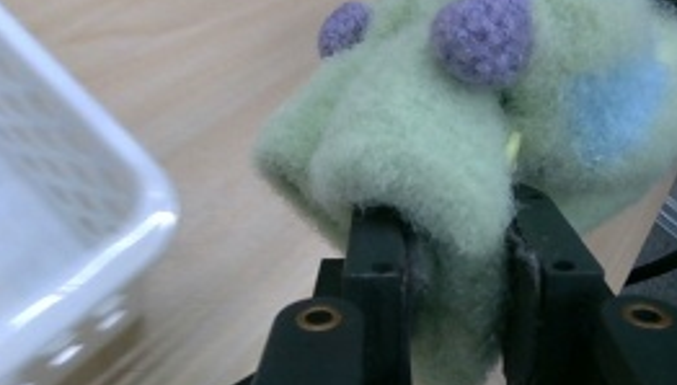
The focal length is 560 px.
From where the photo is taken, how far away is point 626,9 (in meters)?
0.102

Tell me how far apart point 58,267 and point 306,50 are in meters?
0.151

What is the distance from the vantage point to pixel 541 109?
0.088m

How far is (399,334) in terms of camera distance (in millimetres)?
72

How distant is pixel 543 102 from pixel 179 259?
16.4 cm

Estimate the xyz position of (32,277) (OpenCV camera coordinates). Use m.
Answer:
(-0.103, 0.029, 0.203)

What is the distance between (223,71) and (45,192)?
0.097 m

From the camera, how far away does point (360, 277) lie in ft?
0.231

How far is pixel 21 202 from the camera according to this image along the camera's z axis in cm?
21.4

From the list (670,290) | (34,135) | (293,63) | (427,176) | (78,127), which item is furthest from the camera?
(670,290)

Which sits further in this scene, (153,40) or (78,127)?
(153,40)

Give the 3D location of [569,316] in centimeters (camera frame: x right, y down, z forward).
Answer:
(2.7, 1.5, 6.3)

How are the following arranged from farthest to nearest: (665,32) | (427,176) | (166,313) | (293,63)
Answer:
(293,63) → (166,313) → (665,32) → (427,176)

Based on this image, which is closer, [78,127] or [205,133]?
[78,127]

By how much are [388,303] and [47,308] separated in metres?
0.082

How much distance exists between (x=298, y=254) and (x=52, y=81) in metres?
0.112

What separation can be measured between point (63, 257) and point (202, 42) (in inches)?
4.68

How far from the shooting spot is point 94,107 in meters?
0.146

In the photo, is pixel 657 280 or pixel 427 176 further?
pixel 657 280

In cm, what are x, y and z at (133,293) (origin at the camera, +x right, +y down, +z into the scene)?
(-6.1, 3.0, 17.6)

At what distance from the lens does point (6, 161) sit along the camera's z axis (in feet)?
0.714

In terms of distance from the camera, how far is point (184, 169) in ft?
0.781

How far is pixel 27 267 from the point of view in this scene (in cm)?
20.4
